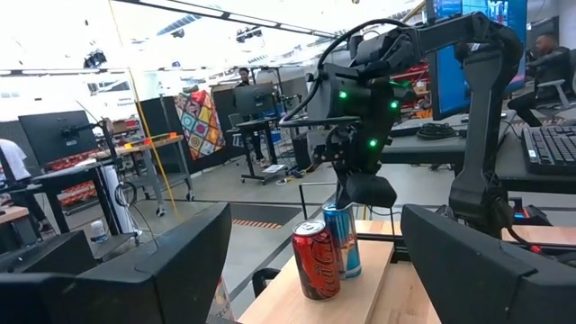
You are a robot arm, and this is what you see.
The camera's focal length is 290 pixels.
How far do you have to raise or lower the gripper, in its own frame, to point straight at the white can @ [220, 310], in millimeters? down: 226 mm
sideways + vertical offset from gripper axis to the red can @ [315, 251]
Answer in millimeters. right: 27 mm, down: 226 mm
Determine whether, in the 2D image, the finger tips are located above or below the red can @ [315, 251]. above
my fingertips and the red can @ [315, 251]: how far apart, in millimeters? about 364 mm
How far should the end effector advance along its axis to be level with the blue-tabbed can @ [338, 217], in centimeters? about 33.7 cm
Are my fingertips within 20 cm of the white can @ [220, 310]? no
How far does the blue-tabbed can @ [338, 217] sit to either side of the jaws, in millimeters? right: 70 mm
